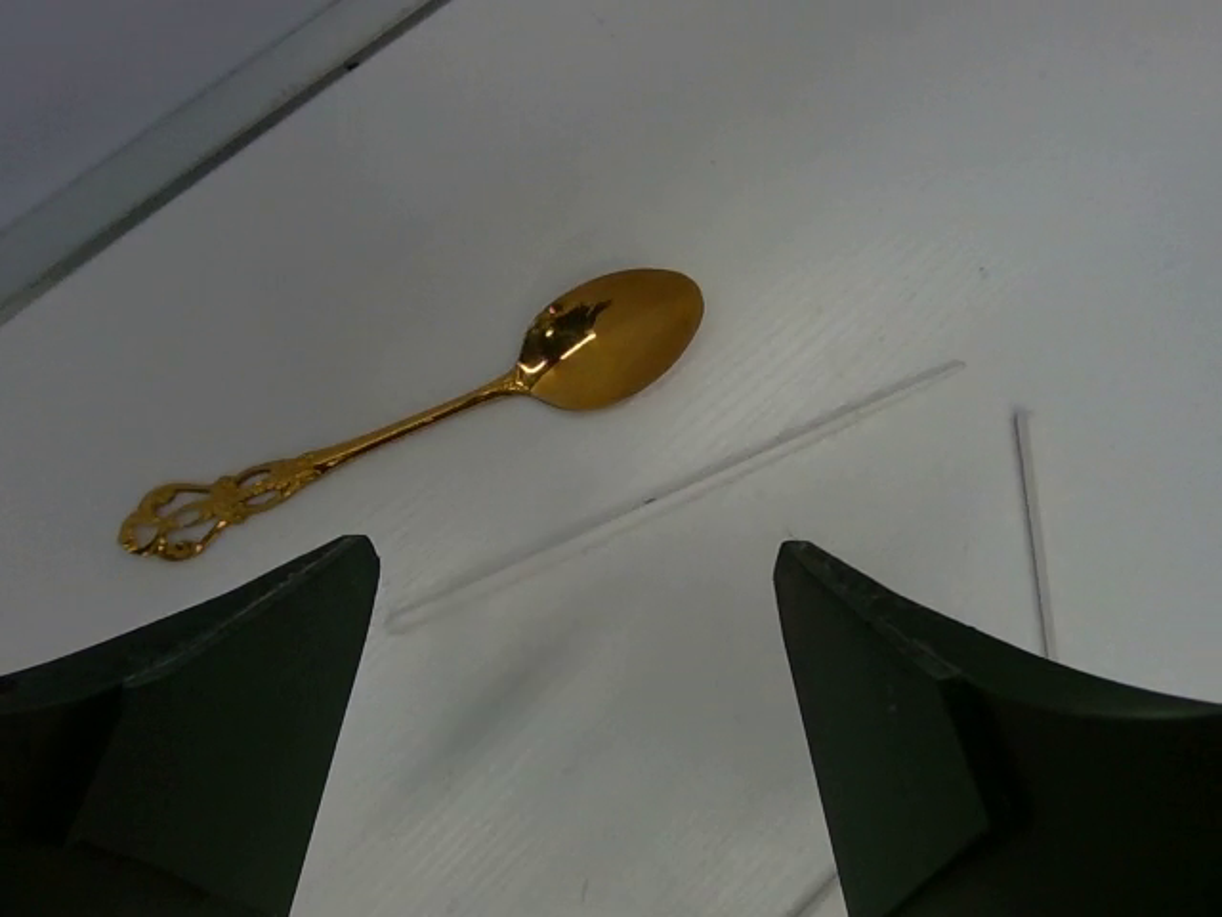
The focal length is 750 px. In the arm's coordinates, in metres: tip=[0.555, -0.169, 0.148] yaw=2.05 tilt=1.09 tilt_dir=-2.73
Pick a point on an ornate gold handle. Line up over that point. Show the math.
Ornate gold handle: at (176, 520)
Where the gripper would land: (546, 583)
Gap right in the picture ≈ -0.123 m
Gap up in the picture ≈ 0.019 m
Picture right, in the arm's axes = (cos(yaw), sin(yaw)) = (cos(2.05), sin(2.05)) = (-0.461, 0.887)
Picture up, in the arm's axes = (-sin(yaw), cos(yaw)) = (-0.887, -0.461)
Move = gap right × picture right + gap up × picture up = -0.123 × (-0.461, 0.887) + 0.019 × (-0.887, -0.461) = (0.040, -0.118) m
New position = tip + move = (0.555, -0.169) + (0.040, -0.118) = (0.595, -0.287) m
Length of the move = √(0.040² + (-0.118)²) = 0.125 m
Lined up already (within 0.02 m)? 0.125 ≥ 0.02, so no
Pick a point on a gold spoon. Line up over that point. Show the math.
Gold spoon: at (617, 329)
Where the gripper would land: (546, 583)
Gap right in the picture ≈ 0.022 m
Gap up in the picture ≈ 0.083 m
Picture right, in the arm's axes = (cos(yaw), sin(yaw)) = (cos(2.05), sin(2.05)) = (-0.461, 0.887)
Picture up, in the arm's axes = (-sin(yaw), cos(yaw)) = (-0.887, -0.461)
Move = gap right × picture right + gap up × picture up = 0.022 × (-0.461, 0.887) + 0.083 × (-0.887, -0.461) = (-0.084, -0.019) m
New position = tip + move = (0.555, -0.169) + (-0.084, -0.019) = (0.471, -0.188) m
Length of the move = √((-0.084)² + (-0.019)²) = 0.086 m
Lined up already (within 0.02 m)? 0.086 ≥ 0.02, so no
